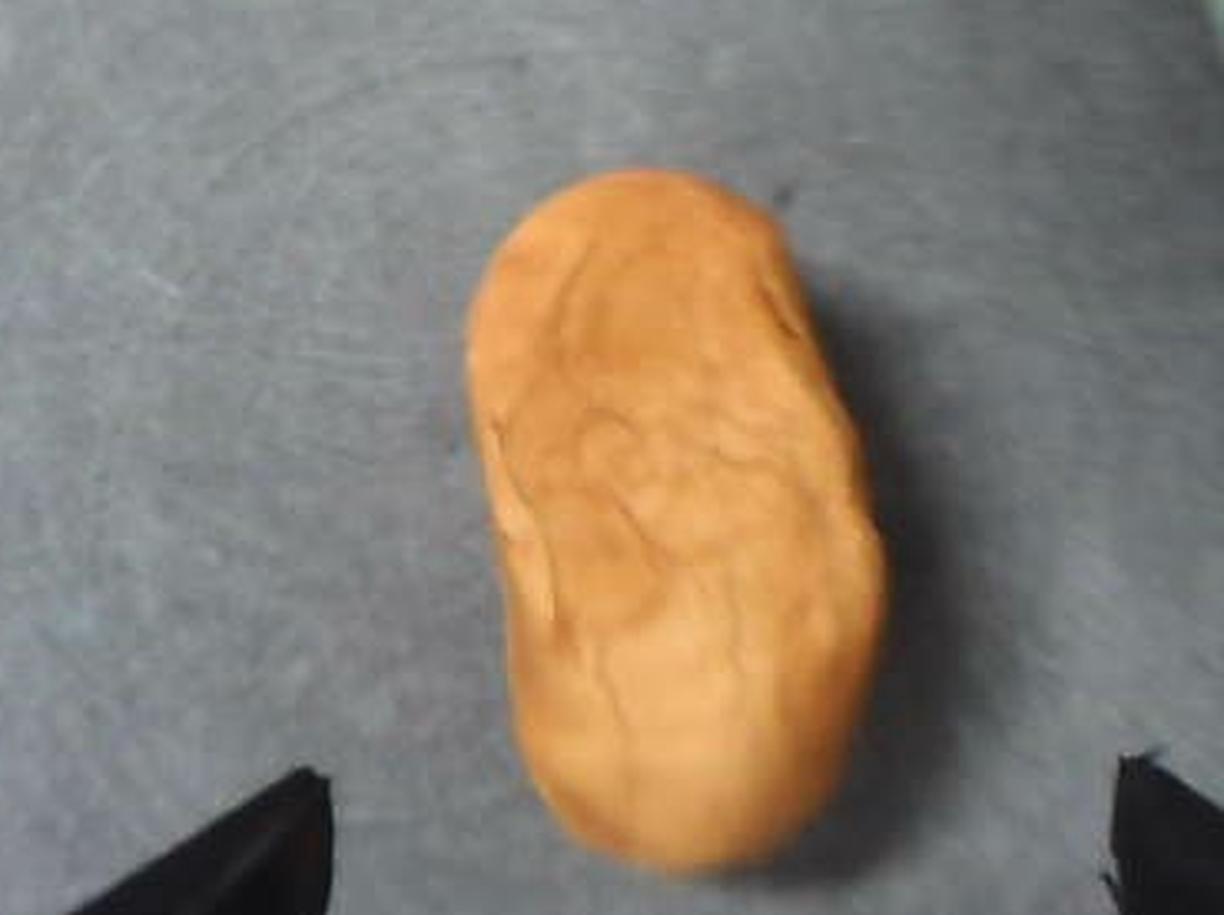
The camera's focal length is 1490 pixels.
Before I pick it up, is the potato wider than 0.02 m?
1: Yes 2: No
1
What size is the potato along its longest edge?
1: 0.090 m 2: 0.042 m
1
